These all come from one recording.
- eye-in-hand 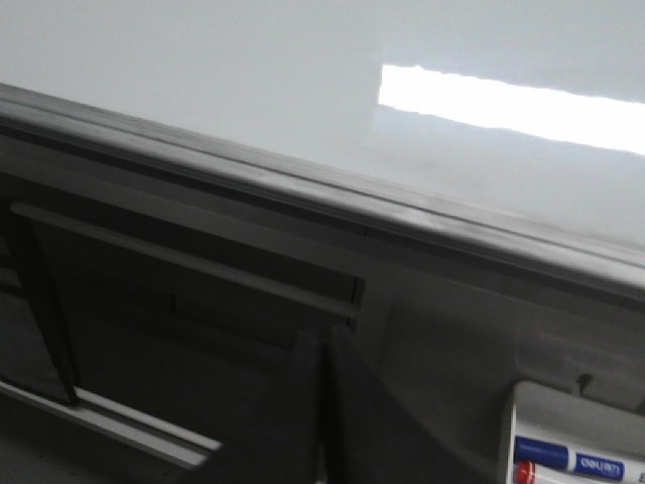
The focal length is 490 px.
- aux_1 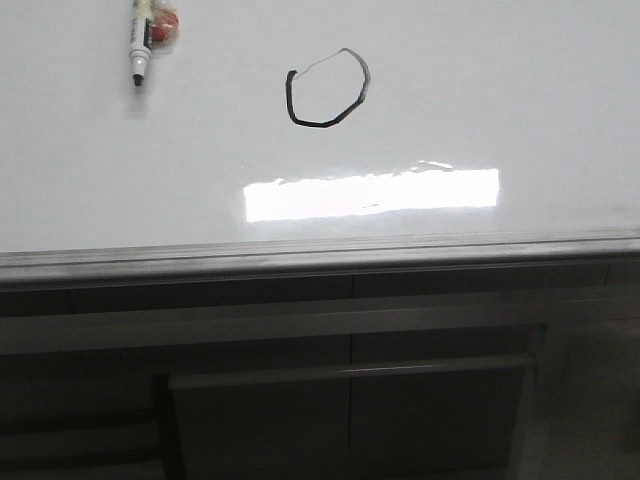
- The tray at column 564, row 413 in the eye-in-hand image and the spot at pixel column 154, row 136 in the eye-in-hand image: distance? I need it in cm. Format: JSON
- {"value_cm": 30.9}
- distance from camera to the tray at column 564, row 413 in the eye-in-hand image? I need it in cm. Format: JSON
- {"value_cm": 33.1}
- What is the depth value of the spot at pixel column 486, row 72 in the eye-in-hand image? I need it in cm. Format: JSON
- {"value_cm": 24.0}
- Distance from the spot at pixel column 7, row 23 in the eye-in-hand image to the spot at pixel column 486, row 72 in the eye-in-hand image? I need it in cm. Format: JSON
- {"value_cm": 27.3}
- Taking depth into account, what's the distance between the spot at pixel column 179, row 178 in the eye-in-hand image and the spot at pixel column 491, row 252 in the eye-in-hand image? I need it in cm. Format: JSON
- {"value_cm": 16.1}
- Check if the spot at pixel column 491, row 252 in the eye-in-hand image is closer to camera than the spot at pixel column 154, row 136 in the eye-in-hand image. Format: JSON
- {"value": true}
